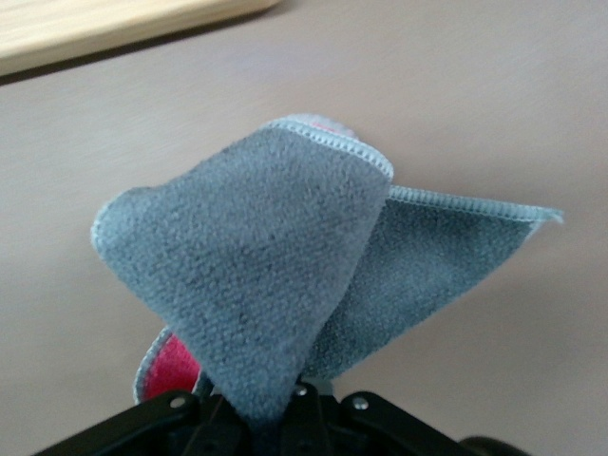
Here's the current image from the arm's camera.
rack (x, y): no rack visible
the spot at <425, 323> distance to camera (mm): 162
small dark grey fabric cloth (x, y): <275, 275>
